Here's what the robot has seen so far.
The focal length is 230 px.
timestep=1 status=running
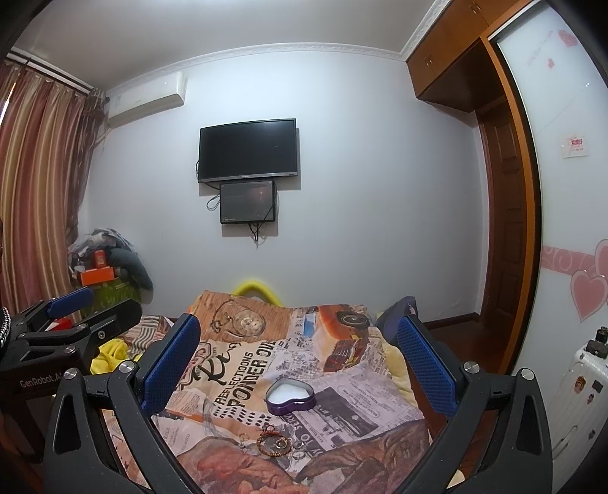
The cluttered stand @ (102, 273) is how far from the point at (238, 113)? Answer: ~156 cm.
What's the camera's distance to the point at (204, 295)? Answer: ~95 cm.
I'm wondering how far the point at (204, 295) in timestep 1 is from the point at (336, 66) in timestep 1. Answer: ~196 cm.
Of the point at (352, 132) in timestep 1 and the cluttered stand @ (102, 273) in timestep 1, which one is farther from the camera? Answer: The point at (352, 132) in timestep 1.
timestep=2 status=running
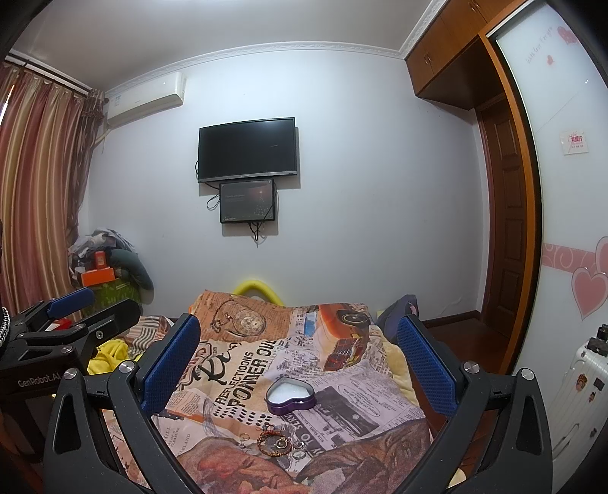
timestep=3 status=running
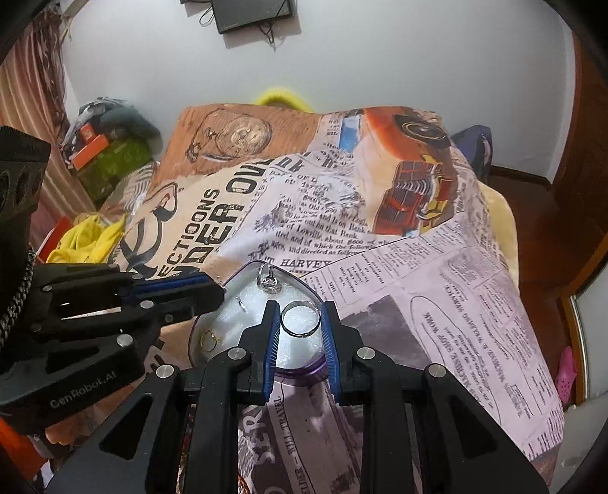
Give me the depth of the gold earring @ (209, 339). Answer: ~15 cm.
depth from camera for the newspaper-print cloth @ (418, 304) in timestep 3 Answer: ~16 cm.
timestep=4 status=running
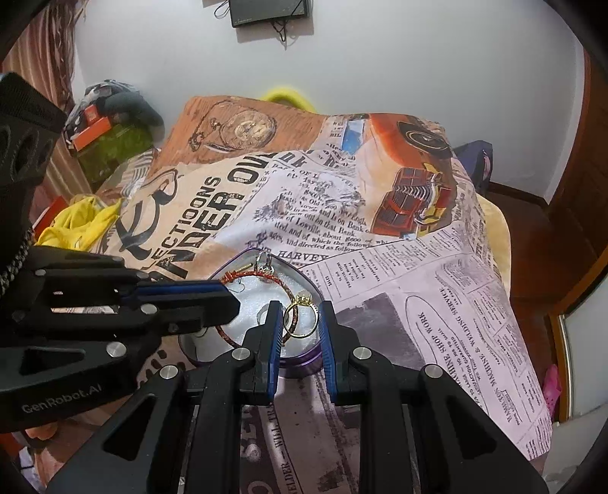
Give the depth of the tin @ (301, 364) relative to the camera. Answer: ~12 cm.
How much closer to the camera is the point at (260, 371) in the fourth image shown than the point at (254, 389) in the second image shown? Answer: 39 cm.
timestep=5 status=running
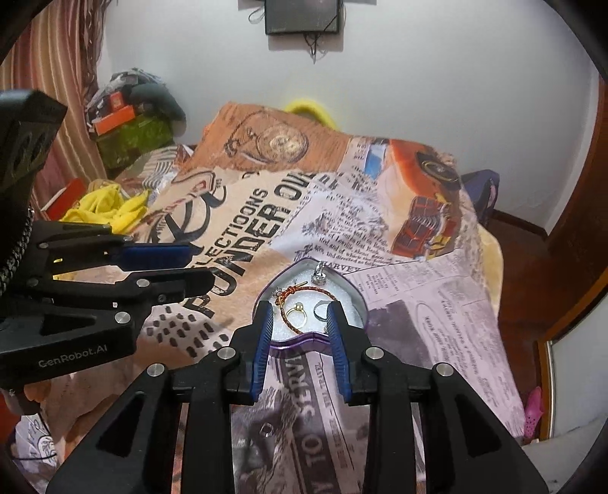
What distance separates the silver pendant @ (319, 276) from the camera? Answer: ~23 cm.
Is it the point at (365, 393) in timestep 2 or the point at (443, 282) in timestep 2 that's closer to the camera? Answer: The point at (365, 393) in timestep 2.
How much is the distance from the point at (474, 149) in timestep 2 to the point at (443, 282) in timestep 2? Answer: ~128 cm.
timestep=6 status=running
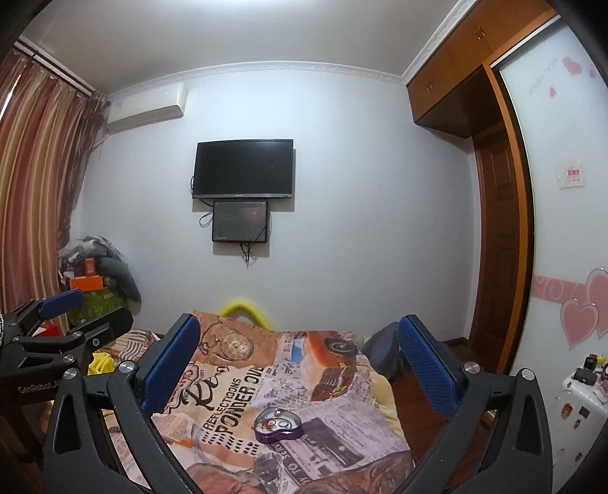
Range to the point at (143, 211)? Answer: ~159 cm.
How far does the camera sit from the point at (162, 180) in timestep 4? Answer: ~43 cm.
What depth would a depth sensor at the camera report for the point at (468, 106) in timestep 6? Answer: ~114 cm.
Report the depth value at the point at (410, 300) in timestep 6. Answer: ~171 cm.
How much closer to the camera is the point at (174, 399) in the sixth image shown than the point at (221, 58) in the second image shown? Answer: 104 cm.
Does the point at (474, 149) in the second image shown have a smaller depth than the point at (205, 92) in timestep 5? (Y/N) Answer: N.
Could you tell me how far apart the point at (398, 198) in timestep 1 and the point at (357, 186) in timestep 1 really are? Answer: ~34 cm.
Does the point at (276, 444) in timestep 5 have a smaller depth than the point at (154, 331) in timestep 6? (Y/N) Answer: Y.
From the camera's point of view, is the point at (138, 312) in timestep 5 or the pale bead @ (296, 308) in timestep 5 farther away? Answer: The pale bead @ (296, 308) in timestep 5.
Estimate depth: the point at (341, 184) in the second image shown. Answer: ~161 cm.
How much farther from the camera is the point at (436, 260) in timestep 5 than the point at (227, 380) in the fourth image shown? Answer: 22 cm.
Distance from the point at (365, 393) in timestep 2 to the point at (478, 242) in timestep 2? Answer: ~198 cm.
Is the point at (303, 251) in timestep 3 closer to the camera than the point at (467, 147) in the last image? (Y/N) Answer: Y.
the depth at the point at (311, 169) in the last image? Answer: ~164 cm.
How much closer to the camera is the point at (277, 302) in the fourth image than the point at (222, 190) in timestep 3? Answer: 17 cm.
